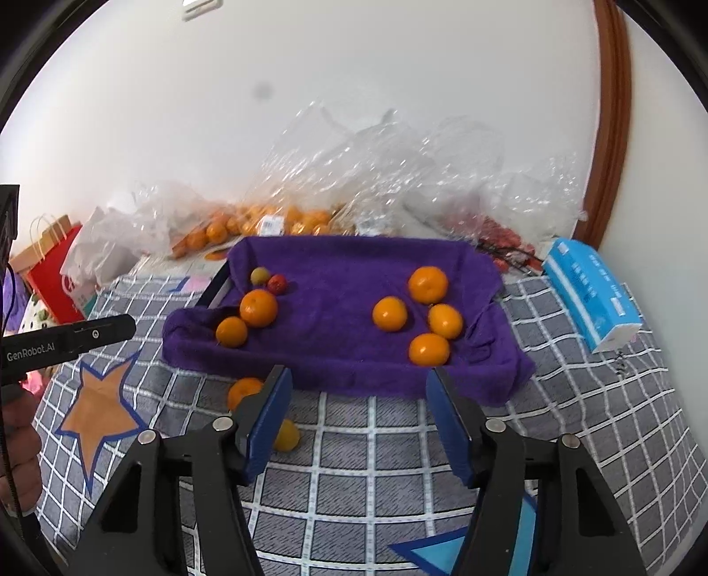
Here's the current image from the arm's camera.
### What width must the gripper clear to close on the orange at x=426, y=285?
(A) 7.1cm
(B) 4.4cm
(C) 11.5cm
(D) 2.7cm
B

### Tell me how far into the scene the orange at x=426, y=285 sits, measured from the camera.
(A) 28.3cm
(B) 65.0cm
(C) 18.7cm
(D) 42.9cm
A

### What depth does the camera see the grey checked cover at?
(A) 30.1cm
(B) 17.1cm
B

